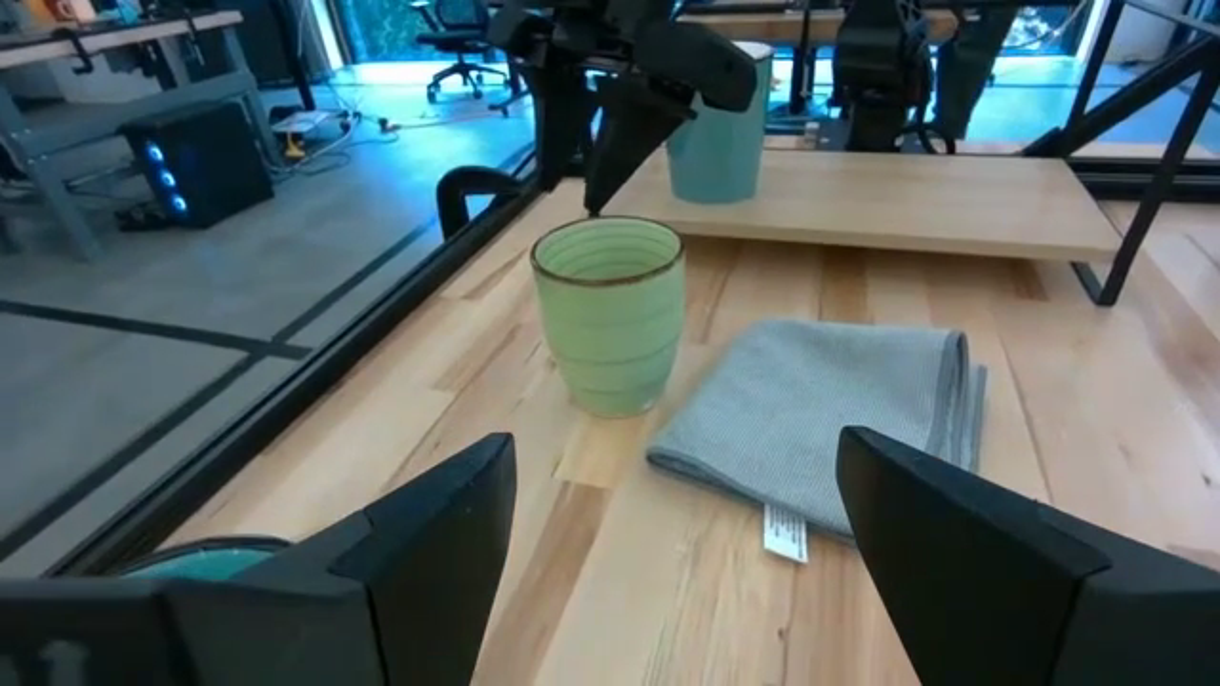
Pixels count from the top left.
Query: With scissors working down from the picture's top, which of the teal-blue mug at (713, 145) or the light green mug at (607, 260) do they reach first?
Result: the teal-blue mug
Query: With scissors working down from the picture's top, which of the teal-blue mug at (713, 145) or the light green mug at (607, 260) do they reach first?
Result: the teal-blue mug
